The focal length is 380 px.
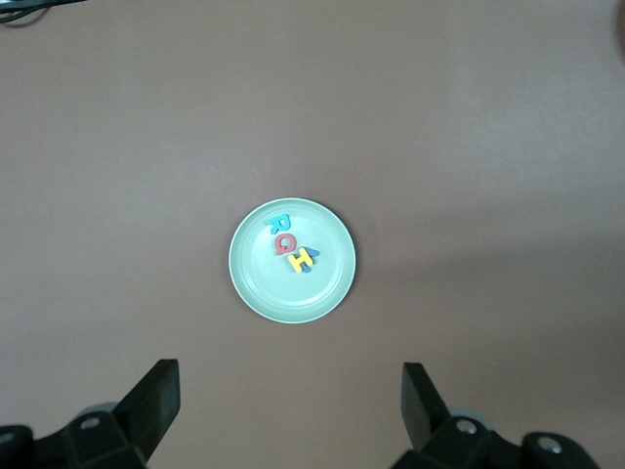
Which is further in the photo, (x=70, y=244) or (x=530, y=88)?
(x=70, y=244)

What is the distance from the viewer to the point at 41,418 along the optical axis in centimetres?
65.6

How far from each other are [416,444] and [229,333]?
547mm

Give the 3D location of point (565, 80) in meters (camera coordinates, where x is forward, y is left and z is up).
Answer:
(0.583, -0.389, 0.246)

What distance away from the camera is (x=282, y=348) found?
0.635m

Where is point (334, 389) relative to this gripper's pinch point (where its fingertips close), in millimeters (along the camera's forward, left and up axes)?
(476, -42, -193)

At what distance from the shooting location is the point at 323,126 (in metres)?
0.597

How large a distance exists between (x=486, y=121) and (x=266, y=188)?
14.33 inches

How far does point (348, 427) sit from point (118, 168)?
1.896ft

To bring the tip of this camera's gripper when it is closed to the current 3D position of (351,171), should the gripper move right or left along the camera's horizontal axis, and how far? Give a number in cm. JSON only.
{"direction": "right", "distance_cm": 6.7}

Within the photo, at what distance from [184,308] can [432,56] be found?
0.568 metres

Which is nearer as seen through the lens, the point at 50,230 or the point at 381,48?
the point at 381,48

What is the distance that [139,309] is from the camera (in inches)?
24.93

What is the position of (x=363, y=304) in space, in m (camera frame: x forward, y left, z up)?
(0.624, -0.079, -0.108)

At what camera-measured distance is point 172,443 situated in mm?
656

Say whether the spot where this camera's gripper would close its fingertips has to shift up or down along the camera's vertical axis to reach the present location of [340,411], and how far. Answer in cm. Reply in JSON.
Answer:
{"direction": "down", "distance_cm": 23.4}

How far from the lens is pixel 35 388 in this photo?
0.651 metres

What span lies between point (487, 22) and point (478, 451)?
65.7 cm

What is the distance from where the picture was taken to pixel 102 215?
0.619m

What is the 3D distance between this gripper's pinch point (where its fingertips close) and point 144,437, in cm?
6.3

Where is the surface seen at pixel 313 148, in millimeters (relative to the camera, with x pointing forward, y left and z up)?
(601, 3, 144)

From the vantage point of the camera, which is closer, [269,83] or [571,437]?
[269,83]

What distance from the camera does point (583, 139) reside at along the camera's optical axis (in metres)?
0.591

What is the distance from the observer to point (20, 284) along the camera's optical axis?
2.077ft

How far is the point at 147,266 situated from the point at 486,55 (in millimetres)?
637
